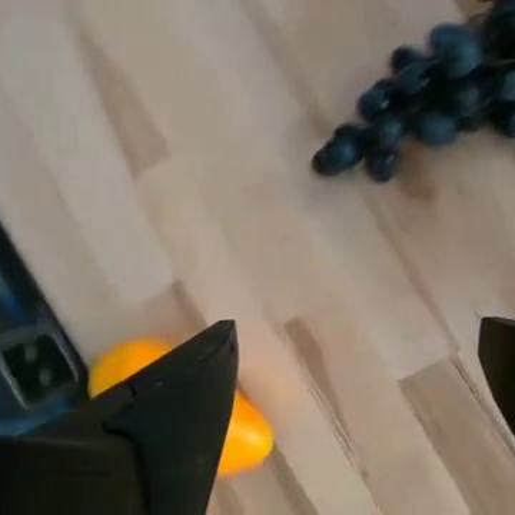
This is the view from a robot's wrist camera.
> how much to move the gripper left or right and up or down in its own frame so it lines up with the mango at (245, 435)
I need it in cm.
left 5.0 centimetres and down 12.7 centimetres
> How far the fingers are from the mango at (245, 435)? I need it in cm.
17.5 centimetres
